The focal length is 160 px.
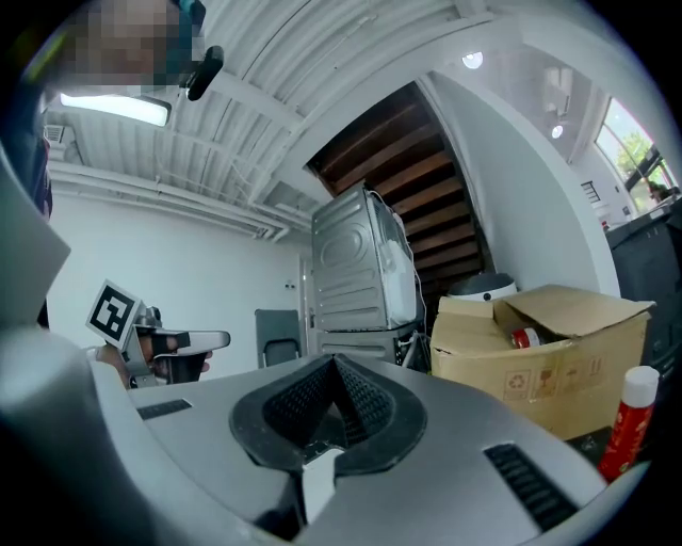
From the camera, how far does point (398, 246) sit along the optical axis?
0.88 meters

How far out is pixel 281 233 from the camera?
2.25m

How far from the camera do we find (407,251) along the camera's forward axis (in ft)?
3.37

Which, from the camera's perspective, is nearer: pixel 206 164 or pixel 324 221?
pixel 324 221

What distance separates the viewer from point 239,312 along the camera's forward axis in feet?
5.82

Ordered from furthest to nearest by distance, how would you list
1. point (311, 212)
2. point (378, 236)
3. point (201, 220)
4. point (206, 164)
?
point (311, 212) > point (201, 220) > point (206, 164) > point (378, 236)

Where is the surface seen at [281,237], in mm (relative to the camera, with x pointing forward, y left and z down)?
(2355, 894, -549)

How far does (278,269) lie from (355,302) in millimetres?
1902

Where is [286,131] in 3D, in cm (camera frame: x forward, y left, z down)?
(120.3, 51.7, -135.3)

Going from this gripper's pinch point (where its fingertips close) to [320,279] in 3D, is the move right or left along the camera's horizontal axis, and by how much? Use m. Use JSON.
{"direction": "left", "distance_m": 0.119}

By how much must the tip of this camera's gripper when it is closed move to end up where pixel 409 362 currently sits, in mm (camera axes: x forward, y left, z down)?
(537, -323, 351)

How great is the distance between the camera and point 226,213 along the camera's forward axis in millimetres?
1636

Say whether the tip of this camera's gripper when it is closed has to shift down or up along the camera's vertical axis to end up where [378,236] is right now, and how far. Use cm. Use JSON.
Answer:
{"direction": "up", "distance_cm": 24.5}

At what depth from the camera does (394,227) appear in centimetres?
102.9

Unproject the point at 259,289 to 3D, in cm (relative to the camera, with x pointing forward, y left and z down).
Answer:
(207.6, 111.1, 22.7)

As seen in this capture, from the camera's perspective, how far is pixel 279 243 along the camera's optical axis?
2535 millimetres

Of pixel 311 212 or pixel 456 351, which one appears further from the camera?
pixel 311 212

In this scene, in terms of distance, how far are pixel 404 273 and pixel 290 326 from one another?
5.916 ft

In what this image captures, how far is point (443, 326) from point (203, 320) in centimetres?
214.2

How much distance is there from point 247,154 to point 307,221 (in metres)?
1.13

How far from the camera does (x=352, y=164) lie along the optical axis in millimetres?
1458

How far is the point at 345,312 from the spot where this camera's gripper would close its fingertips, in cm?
75.1

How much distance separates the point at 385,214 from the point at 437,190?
2.962 feet

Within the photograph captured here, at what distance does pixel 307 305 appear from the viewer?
2.60 m

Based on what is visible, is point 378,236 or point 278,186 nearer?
point 378,236

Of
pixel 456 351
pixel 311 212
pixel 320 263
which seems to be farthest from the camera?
pixel 311 212

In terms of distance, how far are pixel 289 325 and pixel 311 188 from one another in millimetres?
1771
